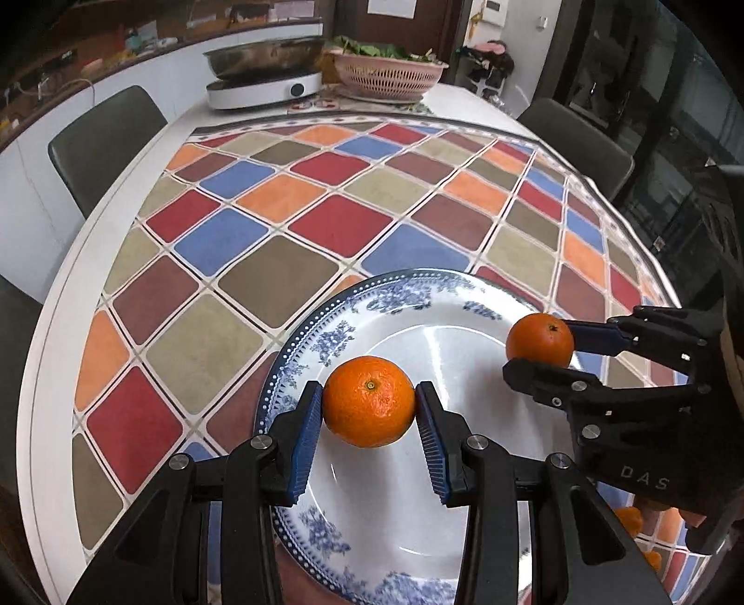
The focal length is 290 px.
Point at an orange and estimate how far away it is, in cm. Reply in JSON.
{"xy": [368, 393], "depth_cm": 10.0}
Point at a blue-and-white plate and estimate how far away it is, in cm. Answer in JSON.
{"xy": [370, 530], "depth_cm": 11.5}
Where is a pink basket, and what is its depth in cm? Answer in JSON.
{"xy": [401, 80], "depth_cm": 39.7}
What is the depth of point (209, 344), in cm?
16.6
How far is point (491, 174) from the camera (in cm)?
32.8
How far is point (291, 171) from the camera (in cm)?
28.2
